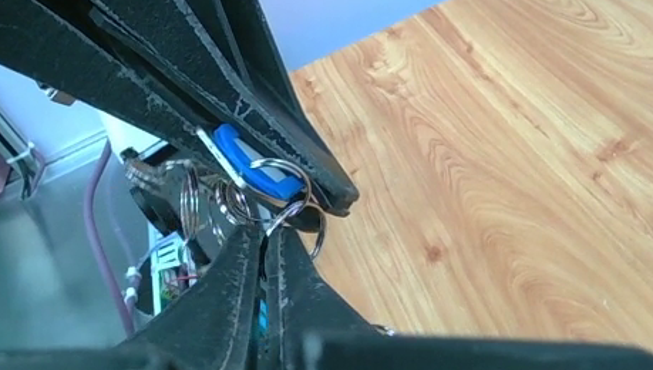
Tell me the distance from the viewpoint to the surface at x=94, y=188.
A. 710 millimetres
B. 389 millimetres
A
Between the surface at x=448, y=251 and the surface at x=253, y=266, what's the distance?
A. 236 millimetres
B. 403 millimetres
B
For this image, determine the depth of the surface at x=171, y=272.
A. 330 millimetres
B. 575 millimetres
B
I want to know how far the surface at x=448, y=251 is from the camera.
A. 255 millimetres
B. 979 millimetres
C. 130 millimetres
D. 499 millimetres
D
